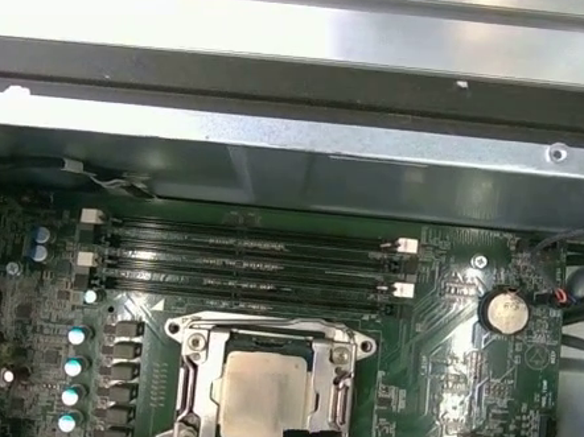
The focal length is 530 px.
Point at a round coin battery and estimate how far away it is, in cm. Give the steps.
Pixel: (506, 310)
Edge pixels: (477, 310), (530, 310)
Span in pixels = 530 − 477 = 53 px
Real span ≈ 2.4 cm
Depth = focal length × real span ÷ span in pixels = 530 × 2.4 ÷ 53 = 24.0 cm
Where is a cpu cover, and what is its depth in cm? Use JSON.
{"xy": [258, 330], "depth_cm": 25.0}
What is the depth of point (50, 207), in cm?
25.9
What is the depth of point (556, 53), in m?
0.287
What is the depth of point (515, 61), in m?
0.287
